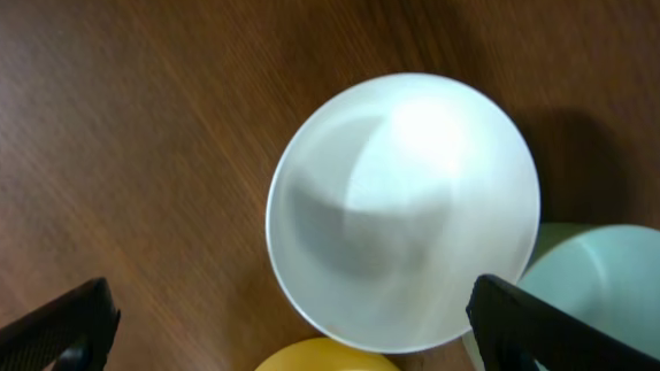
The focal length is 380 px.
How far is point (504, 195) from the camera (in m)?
0.17
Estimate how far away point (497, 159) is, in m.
0.17
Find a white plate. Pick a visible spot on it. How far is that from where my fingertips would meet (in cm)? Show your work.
Where the fingertips would meet: pixel (292, 297), depth ~ 9.5 cm
White plate: pixel (404, 208), depth ~ 19.8 cm
Ahead = object depth - fingertip depth = 19.8 - 9.5 = 10.3 cm
Right of the fingertips ~ 5.8 cm
Down from the fingertips ~ -1.1 cm
Straight-line distance = sqrt(ahead**2 + right**2 + down**2) = sqrt(10.3**2 + 5.8**2 + (-1.1)**2) = 11.9 cm
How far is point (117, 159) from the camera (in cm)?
18.6
